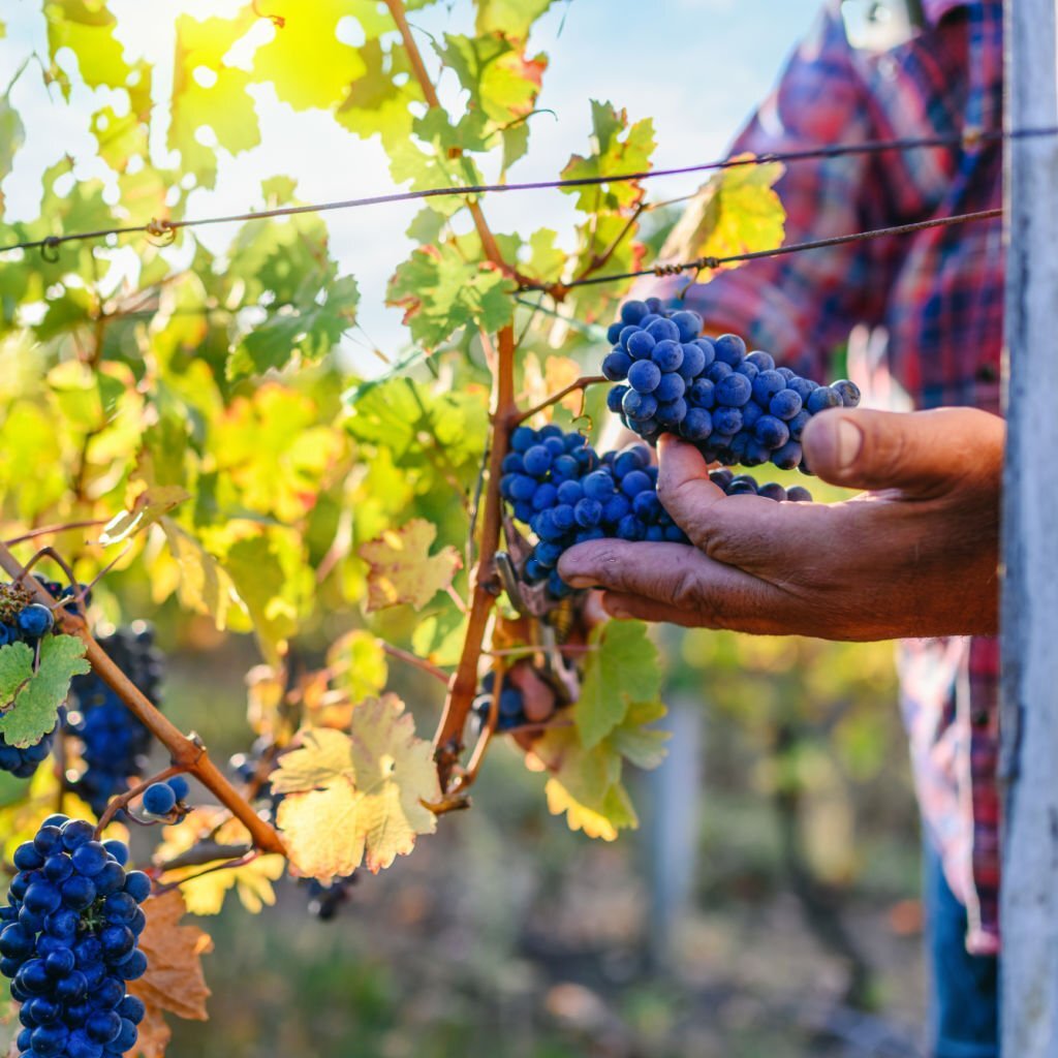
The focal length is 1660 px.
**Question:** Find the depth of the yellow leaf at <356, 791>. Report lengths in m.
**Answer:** The camera is 0.721 m from the yellow leaf at <356, 791>.

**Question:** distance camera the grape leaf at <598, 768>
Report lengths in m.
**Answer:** Roughly 0.807 m from the viewpoint.

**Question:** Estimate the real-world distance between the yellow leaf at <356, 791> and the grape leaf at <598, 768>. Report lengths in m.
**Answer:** Roughly 0.138 m in a straight line.

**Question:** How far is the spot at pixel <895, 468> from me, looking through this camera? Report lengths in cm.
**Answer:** 60.6 cm from the camera.

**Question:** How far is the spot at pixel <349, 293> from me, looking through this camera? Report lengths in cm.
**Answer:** Around 80.7 cm.

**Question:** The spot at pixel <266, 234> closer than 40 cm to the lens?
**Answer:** nope

